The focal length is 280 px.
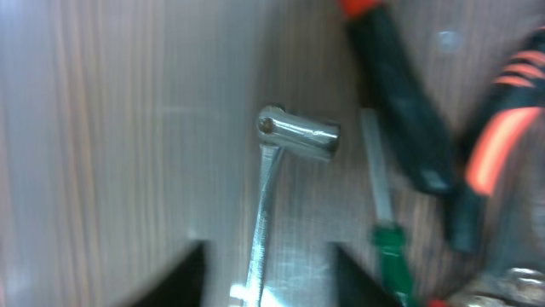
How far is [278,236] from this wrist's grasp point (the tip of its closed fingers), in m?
0.046

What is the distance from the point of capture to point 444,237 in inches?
5.08

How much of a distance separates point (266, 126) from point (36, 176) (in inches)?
5.30

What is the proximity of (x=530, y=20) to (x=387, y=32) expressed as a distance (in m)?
0.057

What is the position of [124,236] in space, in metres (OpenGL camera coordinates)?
(-0.080, -0.047, -0.152)

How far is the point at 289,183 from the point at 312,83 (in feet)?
0.160

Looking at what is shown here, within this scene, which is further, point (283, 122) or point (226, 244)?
point (226, 244)

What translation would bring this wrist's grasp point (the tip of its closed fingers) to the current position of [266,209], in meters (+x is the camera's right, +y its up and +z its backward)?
(-0.001, 0.006, -0.044)

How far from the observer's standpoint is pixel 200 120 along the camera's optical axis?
0.136 m

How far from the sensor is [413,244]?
0.132m

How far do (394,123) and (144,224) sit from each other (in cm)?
13.5

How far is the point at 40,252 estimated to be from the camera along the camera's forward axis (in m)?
0.161

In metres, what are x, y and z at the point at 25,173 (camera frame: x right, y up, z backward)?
(-0.138, -0.012, -0.154)

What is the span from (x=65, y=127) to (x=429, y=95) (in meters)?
0.181

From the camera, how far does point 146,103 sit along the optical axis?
138 mm

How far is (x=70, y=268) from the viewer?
160 mm

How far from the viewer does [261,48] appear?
127 millimetres

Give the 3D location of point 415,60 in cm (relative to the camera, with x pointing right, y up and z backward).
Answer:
(6.3, 4.0, -11.9)

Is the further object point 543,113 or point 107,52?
point 107,52

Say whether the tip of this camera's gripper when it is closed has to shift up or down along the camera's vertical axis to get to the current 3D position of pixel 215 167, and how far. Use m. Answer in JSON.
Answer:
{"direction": "up", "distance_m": 0.027}

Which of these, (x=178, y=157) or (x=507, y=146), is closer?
(x=507, y=146)

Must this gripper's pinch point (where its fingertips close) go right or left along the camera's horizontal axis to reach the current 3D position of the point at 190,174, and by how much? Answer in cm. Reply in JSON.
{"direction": "left", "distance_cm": 4.0}

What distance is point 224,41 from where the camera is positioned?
128mm

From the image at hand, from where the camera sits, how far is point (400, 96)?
0.112m

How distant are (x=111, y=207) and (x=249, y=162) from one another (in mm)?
82
